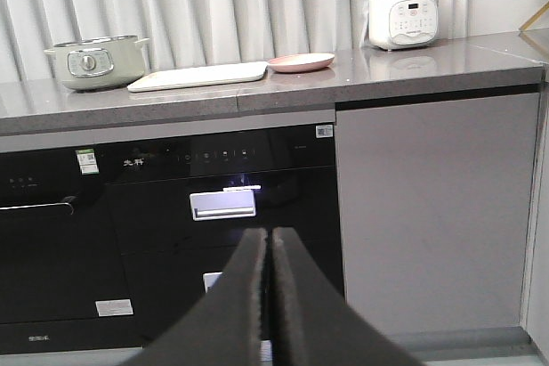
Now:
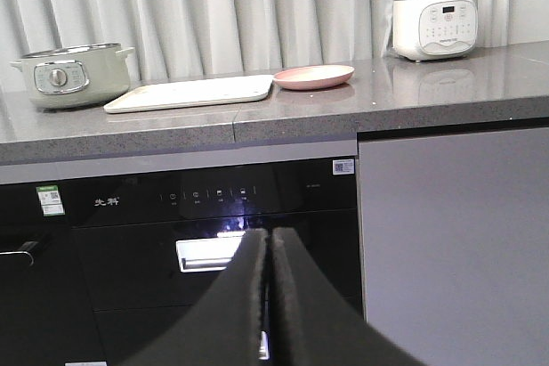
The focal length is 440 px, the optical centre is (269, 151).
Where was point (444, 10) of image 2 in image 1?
[409, 6]
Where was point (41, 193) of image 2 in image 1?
[79, 155]
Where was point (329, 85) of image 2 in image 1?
[314, 68]
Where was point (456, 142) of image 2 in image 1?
[411, 110]
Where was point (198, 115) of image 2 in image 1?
[206, 92]
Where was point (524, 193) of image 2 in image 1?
[466, 150]
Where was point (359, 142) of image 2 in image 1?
[336, 110]
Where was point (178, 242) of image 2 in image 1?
[191, 195]
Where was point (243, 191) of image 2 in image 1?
[244, 152]
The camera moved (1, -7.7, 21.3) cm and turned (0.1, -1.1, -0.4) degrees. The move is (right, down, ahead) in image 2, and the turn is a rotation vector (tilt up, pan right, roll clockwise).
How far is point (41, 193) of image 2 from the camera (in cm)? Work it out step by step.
In image 1: (79, 155)
Lens distortion: small
Without the rotation = (79, 155) rotated by (-0.1, 1.1, 0.4) degrees = (89, 154)
Disparity in x = 89 - 41 = 48 px
Pixels from centre = 89 - 269 = -180 px
Depth = (focal length * move right - pixels from centre * move ahead) / disparity = (440 * 1 - (-180) * 21.3) / 48 = (440 - (-3834)) / 48 = 4274 / 48 = 89.0 cm
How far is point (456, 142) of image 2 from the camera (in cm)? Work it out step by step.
In image 1: (411, 110)
Lens distortion: small
Without the rotation = (411, 110) rotated by (-0.1, 1.1, 0.4) degrees = (421, 112)
Disparity in x = 421 - 456 = -35 px
Pixels from centre = 421 - 269 = 152 px
Depth = (focal length * move right - pixels from centre * move ahead) / disparity = (440 * 1 - 152 * 21.3) / (-35) = (440 - 3237.6) / (-35) = -2797.6 / (-35) = 79.9 cm
